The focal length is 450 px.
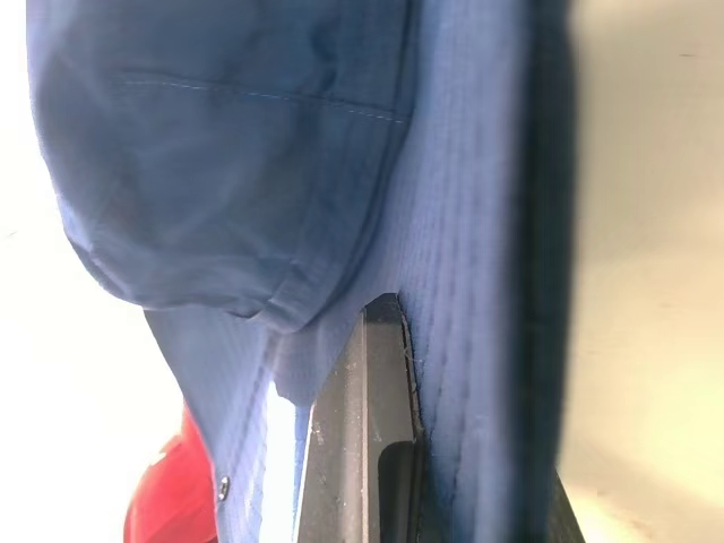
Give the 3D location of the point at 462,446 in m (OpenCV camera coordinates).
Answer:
(0.014, 0.024, 0.063)

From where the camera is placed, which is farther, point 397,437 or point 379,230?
point 379,230

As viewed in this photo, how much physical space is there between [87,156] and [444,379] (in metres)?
0.11

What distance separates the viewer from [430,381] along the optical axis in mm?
69

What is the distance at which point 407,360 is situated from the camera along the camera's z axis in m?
0.07

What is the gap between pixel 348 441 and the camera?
62mm

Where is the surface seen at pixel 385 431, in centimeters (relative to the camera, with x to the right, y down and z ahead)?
(0.3, 2.2, 6.1)

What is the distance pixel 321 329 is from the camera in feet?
0.49

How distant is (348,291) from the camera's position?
14.1 centimetres

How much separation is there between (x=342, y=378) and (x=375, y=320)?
0.47 inches

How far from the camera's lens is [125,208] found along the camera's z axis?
12.5cm

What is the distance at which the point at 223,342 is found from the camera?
20.0 cm

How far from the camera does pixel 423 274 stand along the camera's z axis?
84mm

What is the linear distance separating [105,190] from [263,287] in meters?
0.05

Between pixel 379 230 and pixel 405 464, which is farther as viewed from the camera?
pixel 379 230

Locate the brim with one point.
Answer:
(475, 283)

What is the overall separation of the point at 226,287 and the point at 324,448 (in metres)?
0.10
